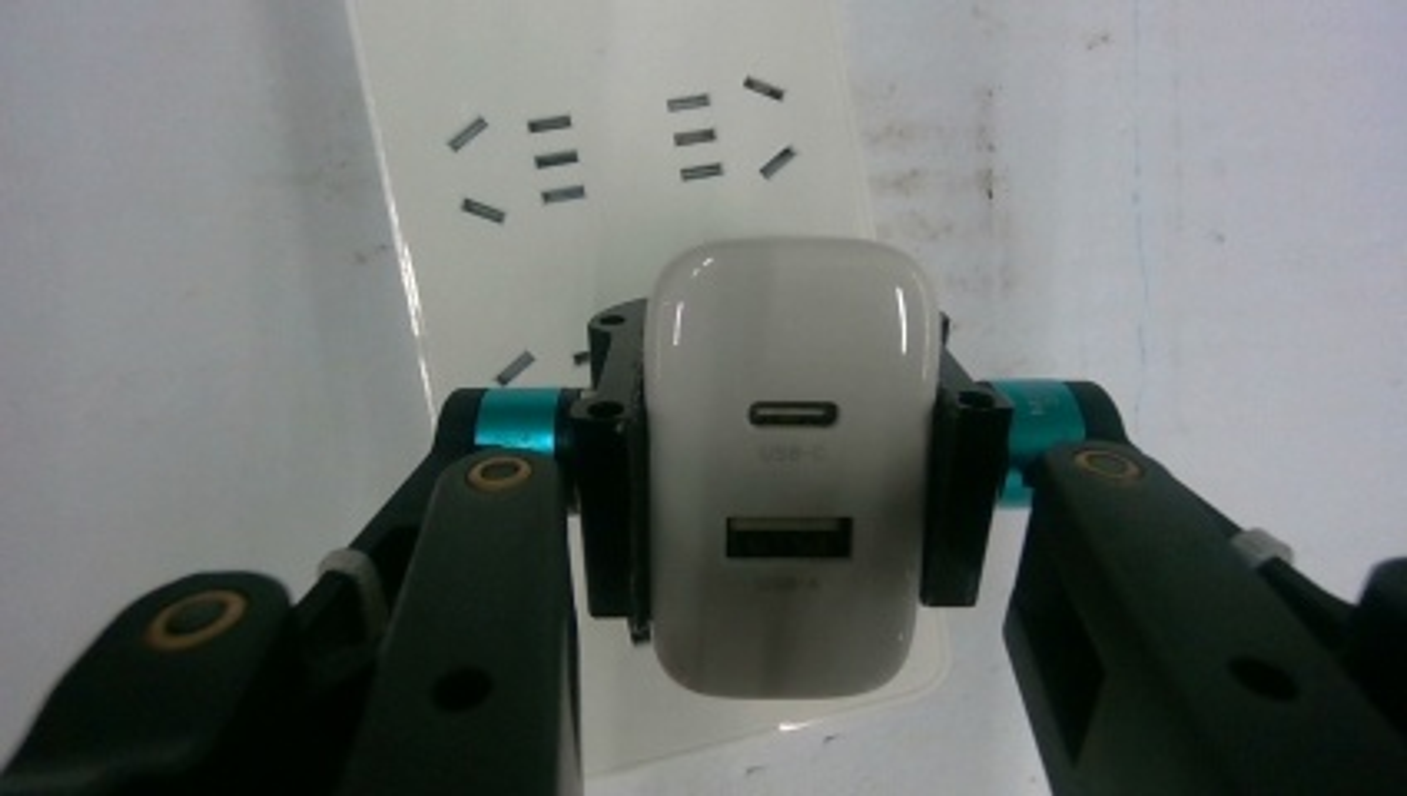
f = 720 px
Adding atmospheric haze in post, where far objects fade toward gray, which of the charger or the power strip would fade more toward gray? the power strip
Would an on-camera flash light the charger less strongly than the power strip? no
